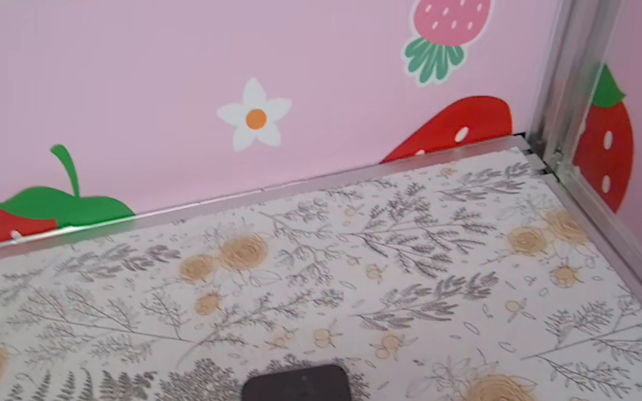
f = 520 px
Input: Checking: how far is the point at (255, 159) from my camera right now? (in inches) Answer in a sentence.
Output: Seen from the camera, the point at (255, 159) lies at a depth of 19.6 inches.
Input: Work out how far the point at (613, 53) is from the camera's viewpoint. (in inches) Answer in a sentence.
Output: By my estimate, the point at (613, 53) is 18.7 inches from the camera.
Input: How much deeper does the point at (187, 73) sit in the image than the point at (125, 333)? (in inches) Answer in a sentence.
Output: The range offset of the point at (187, 73) beyond the point at (125, 333) is 2.6 inches.
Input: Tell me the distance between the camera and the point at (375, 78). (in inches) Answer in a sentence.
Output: The depth of the point at (375, 78) is 18.9 inches.
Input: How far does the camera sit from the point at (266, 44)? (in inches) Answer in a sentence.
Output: In camera coordinates, the point at (266, 44) has a depth of 17.4 inches.
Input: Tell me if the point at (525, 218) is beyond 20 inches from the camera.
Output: nope
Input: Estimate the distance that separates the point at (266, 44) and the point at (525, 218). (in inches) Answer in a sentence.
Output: The actual distance between the point at (266, 44) and the point at (525, 218) is close to 9.6 inches.
